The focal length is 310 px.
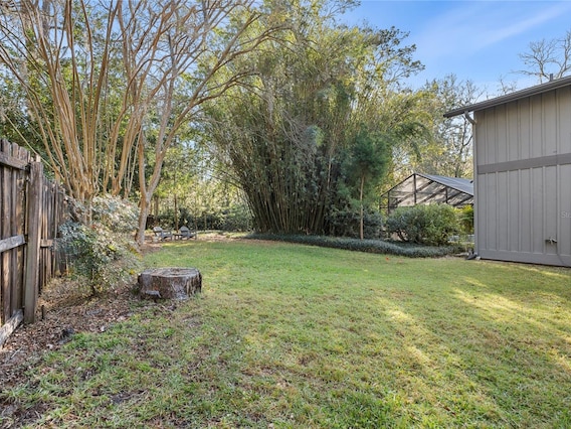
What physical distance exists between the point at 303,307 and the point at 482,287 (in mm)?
2638

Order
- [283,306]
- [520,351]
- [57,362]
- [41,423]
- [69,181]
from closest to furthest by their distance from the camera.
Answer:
[41,423], [57,362], [520,351], [283,306], [69,181]

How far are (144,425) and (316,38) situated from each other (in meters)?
8.49

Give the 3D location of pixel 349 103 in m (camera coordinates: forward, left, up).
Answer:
(8.49, -1.73, 3.03)

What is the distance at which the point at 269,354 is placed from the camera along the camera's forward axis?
212 cm

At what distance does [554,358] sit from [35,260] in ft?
13.0

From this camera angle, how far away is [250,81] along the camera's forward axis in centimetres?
852

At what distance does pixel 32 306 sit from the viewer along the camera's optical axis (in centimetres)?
247

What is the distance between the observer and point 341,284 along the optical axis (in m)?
4.16

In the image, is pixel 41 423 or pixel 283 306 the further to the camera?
pixel 283 306

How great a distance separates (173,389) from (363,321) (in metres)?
1.68

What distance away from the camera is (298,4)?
22.3ft

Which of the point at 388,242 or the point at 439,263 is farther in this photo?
the point at 388,242

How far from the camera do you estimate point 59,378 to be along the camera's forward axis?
5.76 ft

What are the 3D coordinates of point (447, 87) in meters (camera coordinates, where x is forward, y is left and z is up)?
(17.35, -8.92, 7.01)

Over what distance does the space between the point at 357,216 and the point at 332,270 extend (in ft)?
14.0

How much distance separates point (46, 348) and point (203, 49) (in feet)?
19.6

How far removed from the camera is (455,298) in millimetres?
3594

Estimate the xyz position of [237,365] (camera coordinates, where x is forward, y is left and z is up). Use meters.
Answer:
(1.98, 0.31, -0.96)

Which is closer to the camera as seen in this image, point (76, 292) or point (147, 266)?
point (76, 292)

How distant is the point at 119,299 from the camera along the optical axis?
3054mm

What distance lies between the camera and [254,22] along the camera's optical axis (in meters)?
7.22

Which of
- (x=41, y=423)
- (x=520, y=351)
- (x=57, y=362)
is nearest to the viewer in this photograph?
(x=41, y=423)
